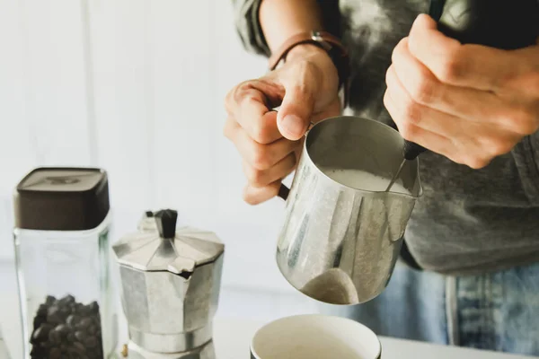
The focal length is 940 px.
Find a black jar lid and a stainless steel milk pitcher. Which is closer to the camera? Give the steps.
Black jar lid: pixel (62, 199), depth ~ 65.3 cm
Stainless steel milk pitcher: pixel (343, 214), depth ~ 59.0 cm
Depths: 59.0 < 65.3
Answer: stainless steel milk pitcher
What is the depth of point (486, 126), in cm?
58.3
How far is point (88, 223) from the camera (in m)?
0.663
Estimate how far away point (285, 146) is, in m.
0.693
